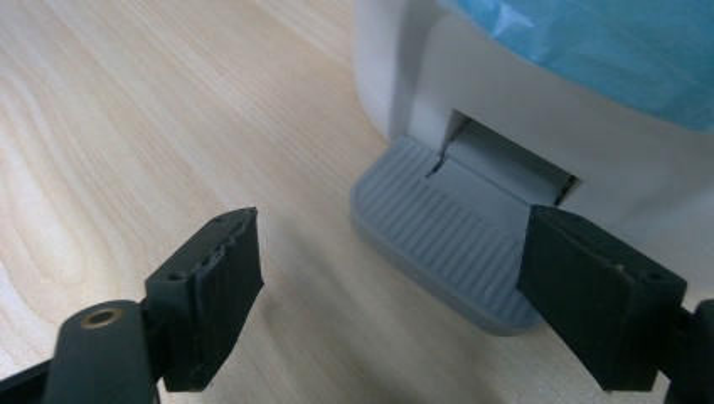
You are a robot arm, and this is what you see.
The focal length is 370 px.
As the crow flies, the surface at (207, 206) to the surface at (548, 155) is 110 millimetres.
Between the surface at (408, 61) and the surface at (364, 142), the one that lies farther from the camera is the surface at (364, 142).
Between the surface at (207, 206) and the surface at (438, 83), the one more in the foreground is the surface at (438, 83).
Between the surface at (381, 297) and the surface at (602, 169), the greater distance from the camera belongs to the surface at (381, 297).
Measured from the camera, the surface at (548, 155) is 98 millimetres away.
Going straight from the surface at (381, 297) to the surface at (438, 83) covers 67 millimetres.
